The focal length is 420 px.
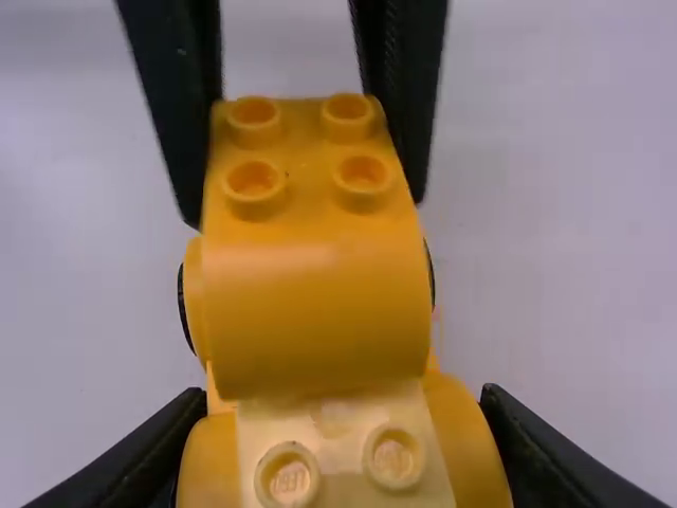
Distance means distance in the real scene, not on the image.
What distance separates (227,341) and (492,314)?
87 millimetres

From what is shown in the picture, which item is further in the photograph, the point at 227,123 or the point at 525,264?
the point at 525,264

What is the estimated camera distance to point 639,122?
17.9cm

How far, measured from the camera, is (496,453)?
0.072 meters

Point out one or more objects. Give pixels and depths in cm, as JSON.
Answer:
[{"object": "curved block", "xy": [317, 306], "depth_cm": 6.2}]

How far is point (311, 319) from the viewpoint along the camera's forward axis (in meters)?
0.062

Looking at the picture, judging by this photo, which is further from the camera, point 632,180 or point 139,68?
point 632,180

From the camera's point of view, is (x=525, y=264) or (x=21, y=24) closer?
(x=525, y=264)

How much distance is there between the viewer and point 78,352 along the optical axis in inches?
4.72

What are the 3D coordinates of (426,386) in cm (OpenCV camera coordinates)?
(1.6, 2.3, 7.6)

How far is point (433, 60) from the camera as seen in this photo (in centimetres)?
7.1

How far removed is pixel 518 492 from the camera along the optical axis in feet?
0.240

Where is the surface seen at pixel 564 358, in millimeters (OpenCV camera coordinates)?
(62, 27, 113)

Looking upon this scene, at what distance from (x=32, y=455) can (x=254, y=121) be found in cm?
9.9

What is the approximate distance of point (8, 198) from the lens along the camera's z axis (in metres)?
0.163

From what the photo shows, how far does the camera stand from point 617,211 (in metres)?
0.147

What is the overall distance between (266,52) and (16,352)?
7.48 inches

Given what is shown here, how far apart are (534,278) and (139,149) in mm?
166
